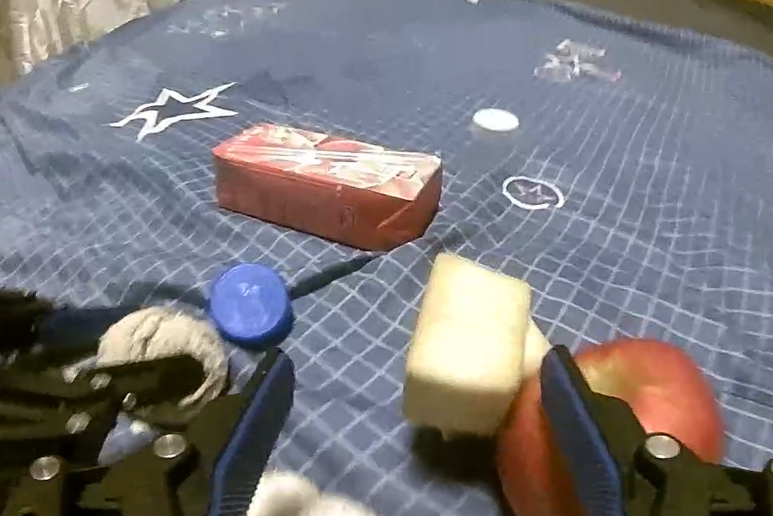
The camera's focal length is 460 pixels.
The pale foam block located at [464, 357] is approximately 3cm in width.
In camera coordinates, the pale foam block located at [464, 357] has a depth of 12cm.
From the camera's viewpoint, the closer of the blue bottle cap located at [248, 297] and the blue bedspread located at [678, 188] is the blue bottle cap.
